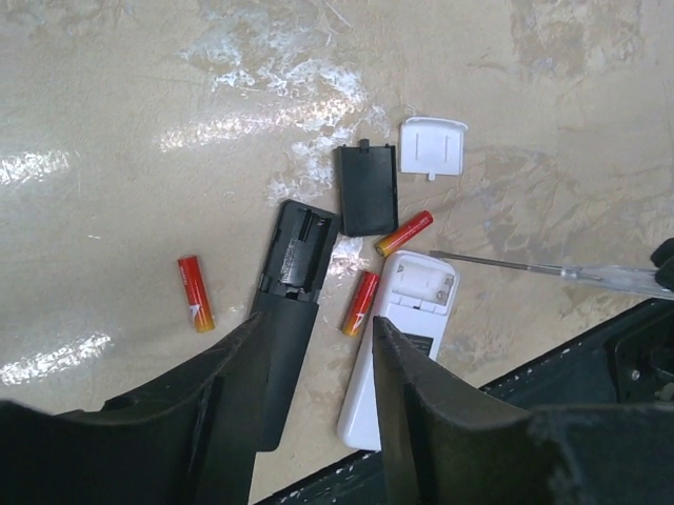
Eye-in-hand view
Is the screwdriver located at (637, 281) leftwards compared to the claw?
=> Nope.
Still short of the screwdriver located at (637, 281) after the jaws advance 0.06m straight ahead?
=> Nope.
